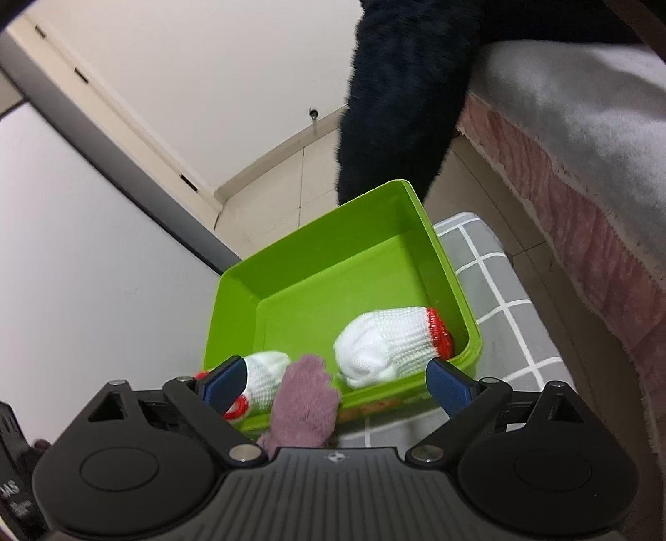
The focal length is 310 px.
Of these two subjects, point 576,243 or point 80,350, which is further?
point 80,350

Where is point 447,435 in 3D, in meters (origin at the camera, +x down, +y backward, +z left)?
(0.034, -0.060, -0.025)

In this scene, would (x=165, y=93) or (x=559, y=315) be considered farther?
(x=165, y=93)

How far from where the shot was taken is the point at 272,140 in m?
1.439

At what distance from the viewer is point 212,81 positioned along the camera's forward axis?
3.763 ft

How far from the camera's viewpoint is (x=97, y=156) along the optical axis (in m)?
0.429

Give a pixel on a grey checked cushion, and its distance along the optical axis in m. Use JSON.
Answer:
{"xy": [495, 283], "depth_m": 0.235}

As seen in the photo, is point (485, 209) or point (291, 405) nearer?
point (291, 405)

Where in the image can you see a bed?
[583,137]

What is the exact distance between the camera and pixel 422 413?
210mm

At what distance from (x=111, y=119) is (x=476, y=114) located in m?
1.612

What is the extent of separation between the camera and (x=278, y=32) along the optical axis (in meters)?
1.009

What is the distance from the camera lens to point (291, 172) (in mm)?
1397

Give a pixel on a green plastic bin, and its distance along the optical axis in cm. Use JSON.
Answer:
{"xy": [316, 250], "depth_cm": 34.9}

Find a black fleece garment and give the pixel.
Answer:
(408,92)

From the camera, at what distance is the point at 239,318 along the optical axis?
36.0 centimetres

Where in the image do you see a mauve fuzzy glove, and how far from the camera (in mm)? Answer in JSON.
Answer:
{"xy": [304, 404], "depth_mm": 181}

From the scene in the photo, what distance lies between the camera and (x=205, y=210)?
1.542 meters

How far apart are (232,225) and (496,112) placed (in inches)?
51.32

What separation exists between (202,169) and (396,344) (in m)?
1.665

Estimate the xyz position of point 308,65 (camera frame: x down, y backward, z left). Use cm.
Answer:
(-101.1, -115.0, 13.3)

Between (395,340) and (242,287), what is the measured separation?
0.245 metres
